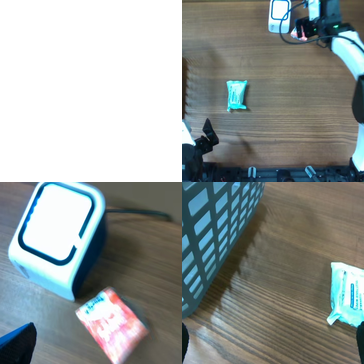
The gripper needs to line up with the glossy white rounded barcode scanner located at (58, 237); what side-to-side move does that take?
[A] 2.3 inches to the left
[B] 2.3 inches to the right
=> A
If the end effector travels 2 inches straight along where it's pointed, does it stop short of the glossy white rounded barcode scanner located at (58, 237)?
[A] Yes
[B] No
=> A
